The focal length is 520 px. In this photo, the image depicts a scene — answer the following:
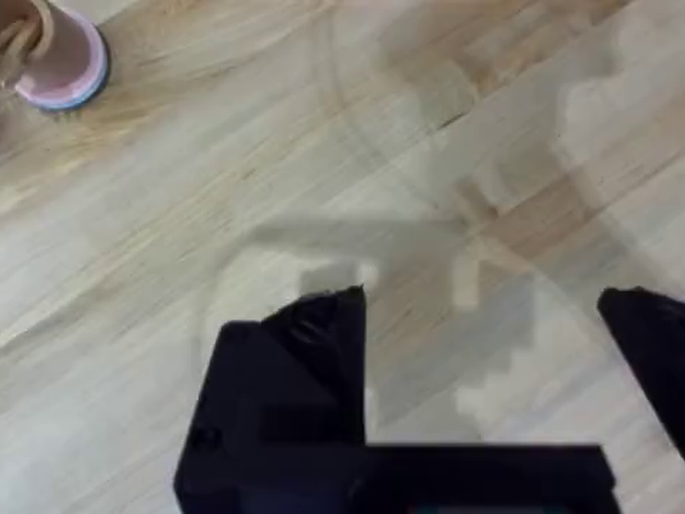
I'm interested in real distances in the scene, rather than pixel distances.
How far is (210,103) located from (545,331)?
1.121ft

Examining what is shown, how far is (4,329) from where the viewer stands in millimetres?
434

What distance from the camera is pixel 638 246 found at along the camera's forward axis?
433 mm

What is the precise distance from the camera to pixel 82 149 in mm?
443

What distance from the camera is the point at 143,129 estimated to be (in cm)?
44.4

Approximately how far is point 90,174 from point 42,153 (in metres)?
0.044

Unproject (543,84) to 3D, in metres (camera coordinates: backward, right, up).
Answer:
(-0.443, 0.173, 0.148)

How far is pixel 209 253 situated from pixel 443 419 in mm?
238

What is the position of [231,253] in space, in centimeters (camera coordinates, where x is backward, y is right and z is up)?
(-43.7, -9.2, 0.3)

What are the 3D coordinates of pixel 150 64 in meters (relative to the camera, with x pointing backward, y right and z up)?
(-0.447, -0.161, 0.161)

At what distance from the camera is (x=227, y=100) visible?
44.4 cm

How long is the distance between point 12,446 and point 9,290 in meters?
0.125

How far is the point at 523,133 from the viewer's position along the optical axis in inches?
17.33

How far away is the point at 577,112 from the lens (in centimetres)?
44.1

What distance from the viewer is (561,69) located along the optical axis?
443 millimetres

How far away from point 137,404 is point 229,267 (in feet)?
0.436

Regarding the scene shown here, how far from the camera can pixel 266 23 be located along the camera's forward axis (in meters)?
0.448

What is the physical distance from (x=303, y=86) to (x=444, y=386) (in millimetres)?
279
